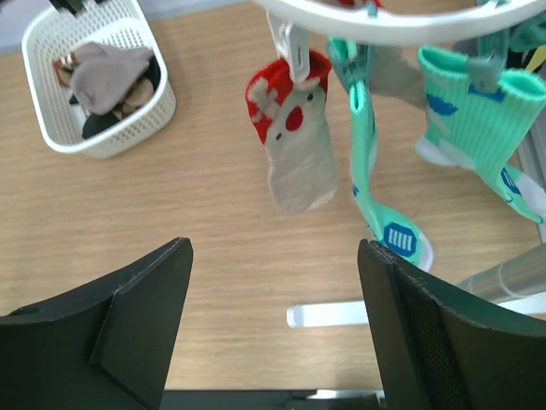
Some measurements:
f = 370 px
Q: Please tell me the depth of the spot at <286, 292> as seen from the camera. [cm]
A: 53.3 centimeters
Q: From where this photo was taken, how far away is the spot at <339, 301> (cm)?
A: 51.1 centimeters
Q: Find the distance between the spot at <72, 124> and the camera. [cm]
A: 69.2 centimeters
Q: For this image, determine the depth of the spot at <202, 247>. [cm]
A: 58.4 centimeters
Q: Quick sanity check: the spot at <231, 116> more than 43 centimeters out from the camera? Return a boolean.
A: True
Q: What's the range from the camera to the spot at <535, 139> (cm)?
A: 52.1 centimeters
